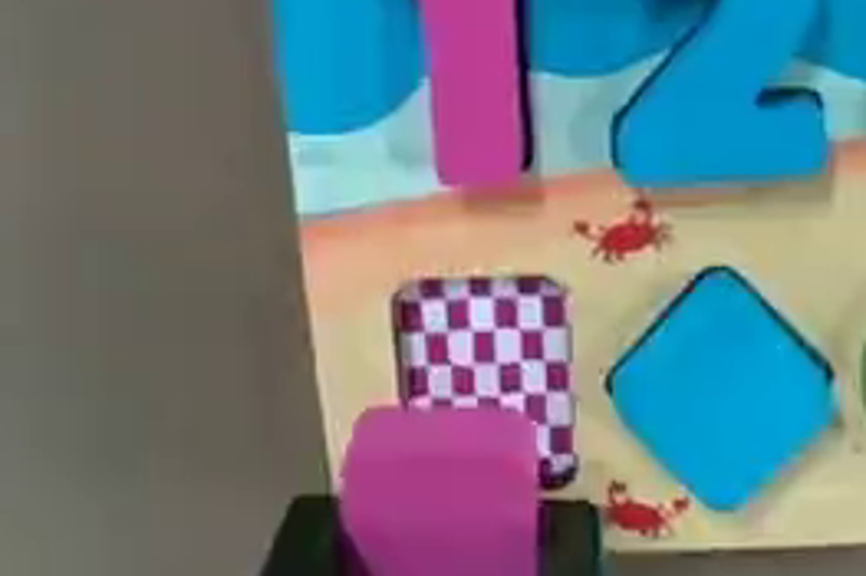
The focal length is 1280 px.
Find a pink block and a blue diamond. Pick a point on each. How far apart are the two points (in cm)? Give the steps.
Pink block: pixel (439, 495), depth ≈ 13.8 cm
Blue diamond: pixel (719, 390), depth ≈ 17.0 cm
Gap in the image plane ≈ 3.6 cm
Depth gap = 17.0 - 13.8 = 3.2 cm
Straight-line distance = √(gap in the image plane² + depth gap²) = √(3.6² + 3.2²) = 4.8 cm
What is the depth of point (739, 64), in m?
0.16
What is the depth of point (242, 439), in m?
0.19
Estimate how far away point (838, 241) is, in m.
0.17
